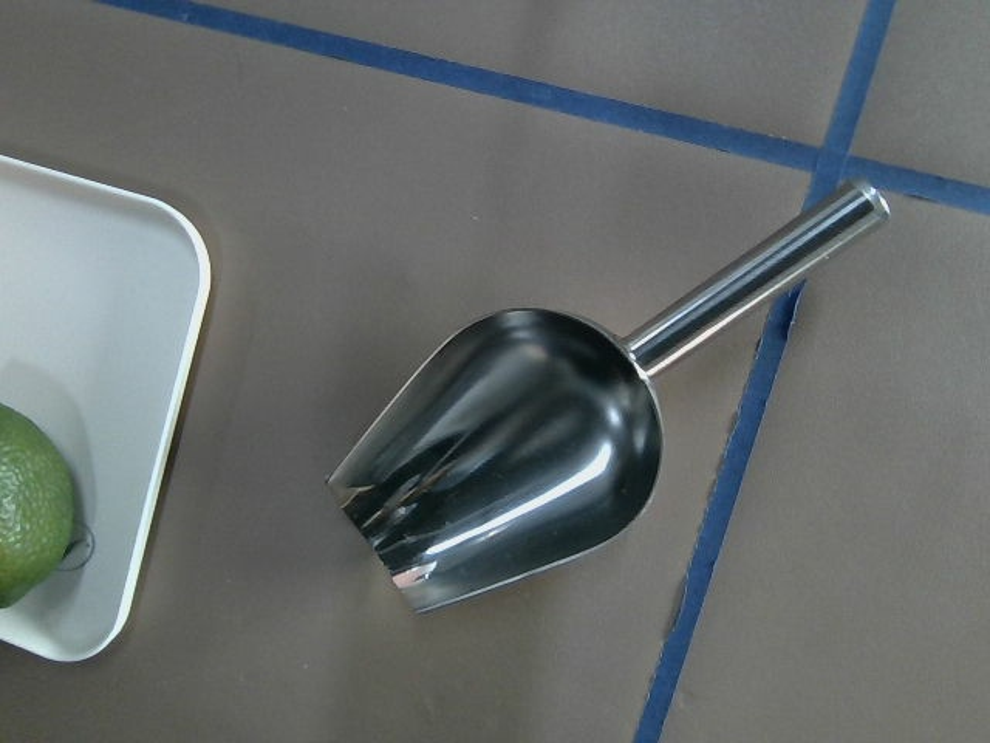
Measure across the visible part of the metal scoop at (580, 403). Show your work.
Real size ≈ 24.0 cm
Endpoints: (371, 543), (884, 202)
Size in the image = √((884 - 371)² + (543 - 202)²) = 616 px
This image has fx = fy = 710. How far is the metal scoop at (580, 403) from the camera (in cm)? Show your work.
Depth = focal length · real size / size in the image = 710 · 24.0 / 616 = 27.7 cm
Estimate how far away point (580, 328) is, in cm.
26.2
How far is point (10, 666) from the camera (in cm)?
35.9
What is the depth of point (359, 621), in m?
0.33
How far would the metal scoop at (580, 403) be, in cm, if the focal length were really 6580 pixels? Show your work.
Depth = focal length · real size / size in the image = 6580 · 24.0 / 616 = 256.4 cm
